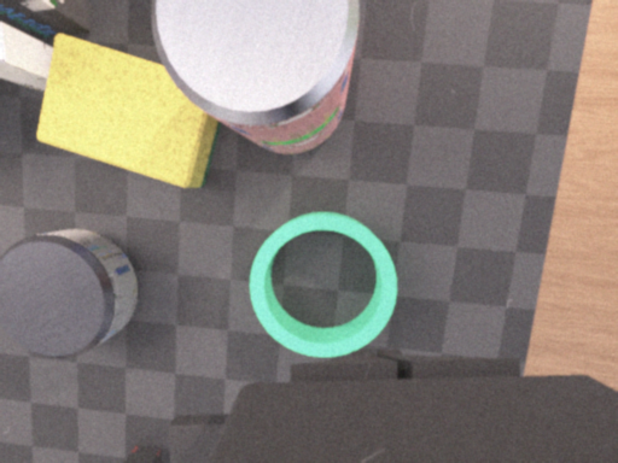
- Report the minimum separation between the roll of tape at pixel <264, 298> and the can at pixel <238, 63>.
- roughly 4.2 centimeters
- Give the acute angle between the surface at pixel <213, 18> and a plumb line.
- roughly 90°
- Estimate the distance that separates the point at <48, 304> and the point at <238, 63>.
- roughly 20.4 centimeters
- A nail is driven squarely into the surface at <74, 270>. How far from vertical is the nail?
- roughly 0°
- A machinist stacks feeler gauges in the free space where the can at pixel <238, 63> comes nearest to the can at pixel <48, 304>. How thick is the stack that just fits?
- roughly 12.3 centimeters
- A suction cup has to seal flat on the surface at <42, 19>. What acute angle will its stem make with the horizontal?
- roughly 0°
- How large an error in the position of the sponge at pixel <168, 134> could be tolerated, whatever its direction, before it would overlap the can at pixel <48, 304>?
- roughly 5.4 centimeters
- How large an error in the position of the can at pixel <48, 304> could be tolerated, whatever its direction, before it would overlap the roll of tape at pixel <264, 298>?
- roughly 8.8 centimeters
